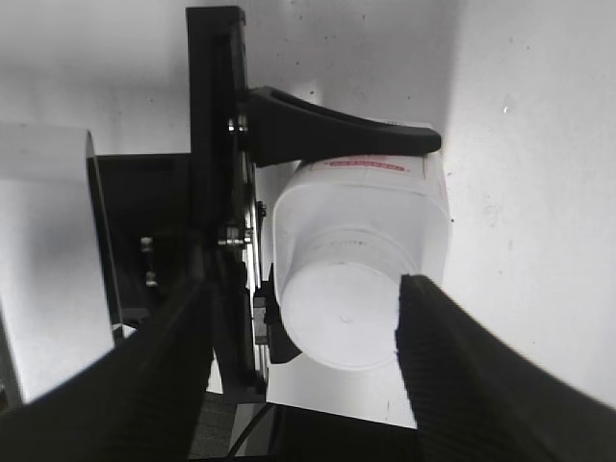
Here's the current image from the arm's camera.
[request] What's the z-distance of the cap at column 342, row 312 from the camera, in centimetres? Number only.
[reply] 12.7
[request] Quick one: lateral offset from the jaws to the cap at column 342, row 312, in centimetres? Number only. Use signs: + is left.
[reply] -1.0
